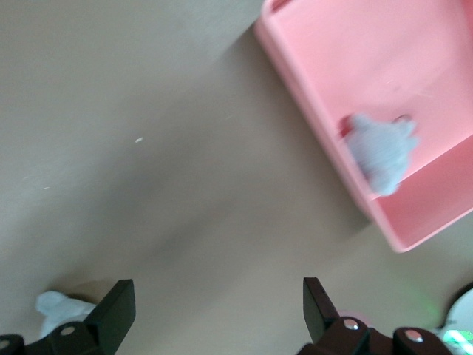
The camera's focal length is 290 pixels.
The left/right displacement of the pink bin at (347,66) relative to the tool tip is 14.8 centimeters right.
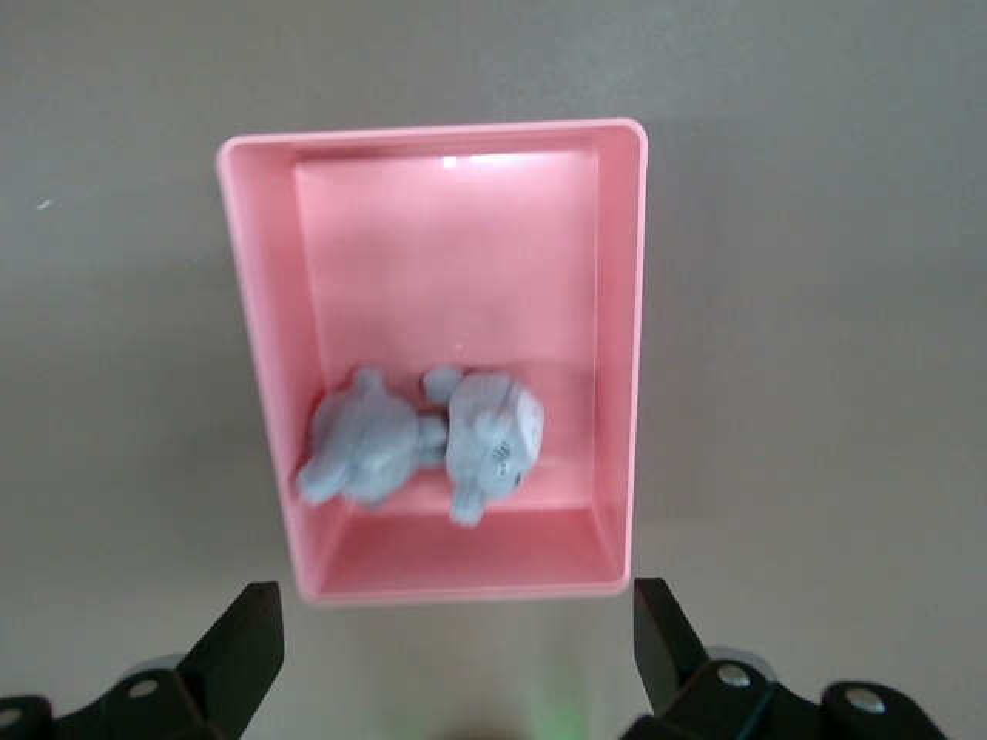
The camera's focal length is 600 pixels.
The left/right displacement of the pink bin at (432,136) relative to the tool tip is 2.4 centimeters left.
